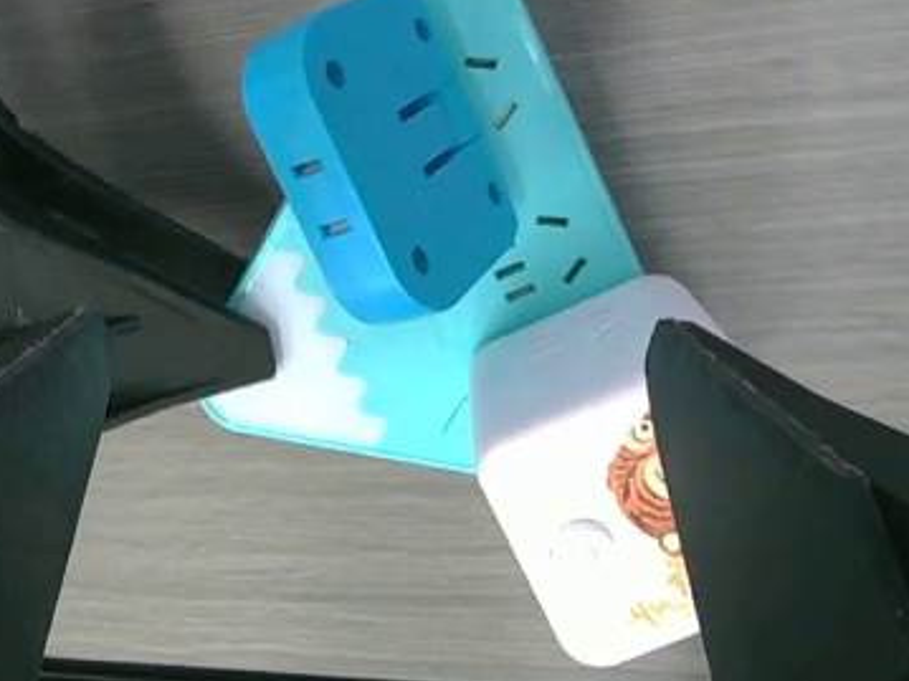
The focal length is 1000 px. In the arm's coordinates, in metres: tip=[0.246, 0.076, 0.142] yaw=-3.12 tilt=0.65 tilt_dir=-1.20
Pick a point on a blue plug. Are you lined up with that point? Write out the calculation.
Blue plug: at (403, 165)
Spot straight below the gripper: (449, 230)
Gap right in the picture ≈ -0.010 m
Gap up in the picture ≈ 0.013 m
Picture right, in the arm's axes = (cos(yaw), sin(yaw)) = (cos(-3.12), sin(-3.12)) = (-1.000, -0.022)
Picture up, in the arm's axes = (-sin(yaw), cos(yaw)) = (0.022, -1.000)
Move = gap right × picture right + gap up × picture up = -0.010 × (-1.000, -0.022) + 0.013 × (0.022, -1.000) = (0.010, -0.013) m
New position = tip + move = (0.246, 0.076) + (0.010, -0.013) = (0.256, 0.063) m
Distance to move = √(0.010² + (-0.013)²) = 0.016 m
Lined up (within 0.02 m)? 0.016 < 0.02, so yes
